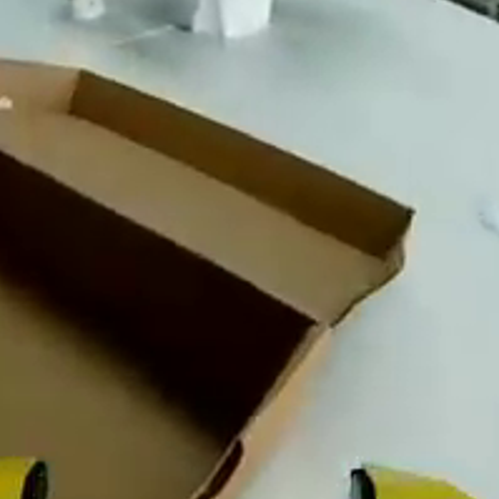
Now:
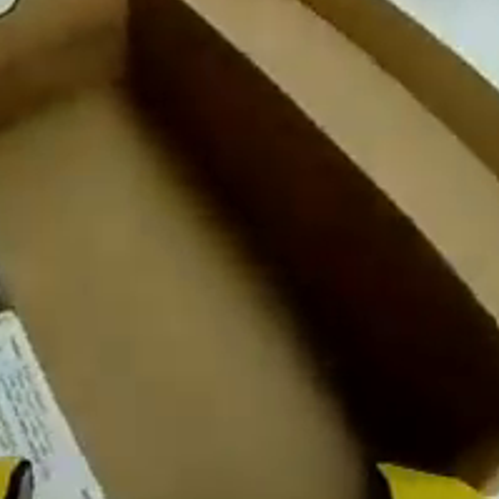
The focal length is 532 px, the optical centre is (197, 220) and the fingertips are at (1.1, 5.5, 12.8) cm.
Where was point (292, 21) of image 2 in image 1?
[68, 131]
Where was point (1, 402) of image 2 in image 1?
out of view
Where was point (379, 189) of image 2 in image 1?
[171, 241]
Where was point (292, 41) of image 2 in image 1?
[71, 148]
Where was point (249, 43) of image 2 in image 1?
[37, 159]
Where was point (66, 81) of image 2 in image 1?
out of view
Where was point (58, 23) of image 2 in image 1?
out of view
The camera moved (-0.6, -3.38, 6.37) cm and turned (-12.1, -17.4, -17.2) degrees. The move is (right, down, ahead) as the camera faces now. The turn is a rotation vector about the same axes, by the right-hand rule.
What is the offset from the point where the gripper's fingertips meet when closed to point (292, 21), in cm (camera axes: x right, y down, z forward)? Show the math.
In image 1: (68, 131)
Lens distortion: too large to triangulate
Estimated depth: about 30.7 cm
Right of the camera: about 5.8 cm
Down from the camera: about -12.3 cm
Offset = (right, down, depth) - fingertips = (5.8, -12.3, 30.7) - (1.1, 5.5, 12.8) = (4.7, -17.8, 17.9) cm
Between the fingers? no
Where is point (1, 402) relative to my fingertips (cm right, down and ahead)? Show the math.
In image 1: out of view, so can't triangulate
Estimated depth: about 14.8 cm
Right of the camera: about -6.0 cm
Down from the camera: about 5.6 cm
Offset = (right, down, depth) - fingertips = (-6.0, 5.6, 14.8) - (1.1, 5.5, 12.8) = (-7.1, 0.1, 2.0) cm
Between the fingers? no
